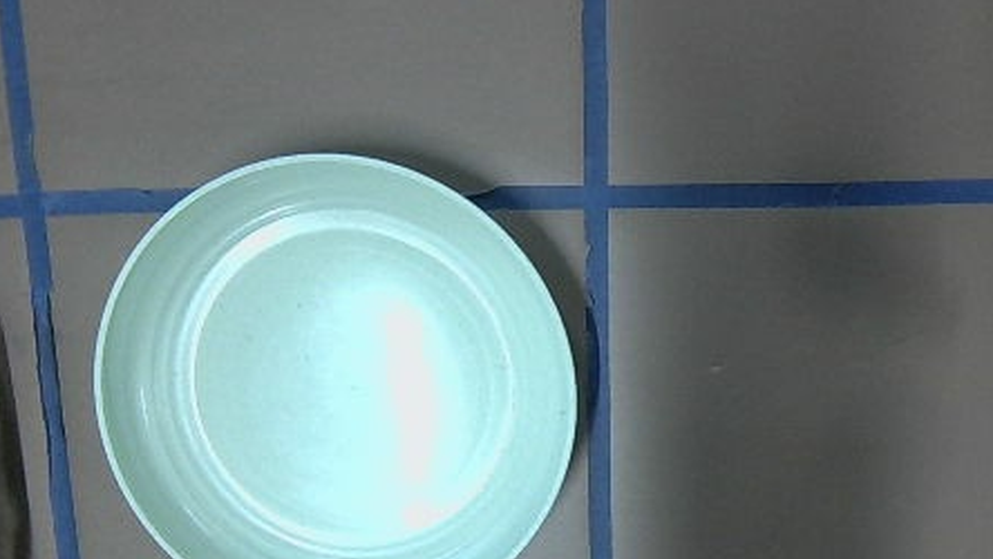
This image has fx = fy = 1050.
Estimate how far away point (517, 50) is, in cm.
42.2
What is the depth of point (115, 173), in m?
0.434
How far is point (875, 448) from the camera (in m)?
0.449
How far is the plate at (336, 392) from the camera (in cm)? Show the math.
Actual size: about 19.4 cm
Edge pixels: (99, 416), (570, 358)
Apparent size = sqrt((570 - 99)^2 + (416 - 358)^2) = 475 px
Depth = focal length * actual size / apparent size = 1050 * 19.4 / 475 = 42.9 cm
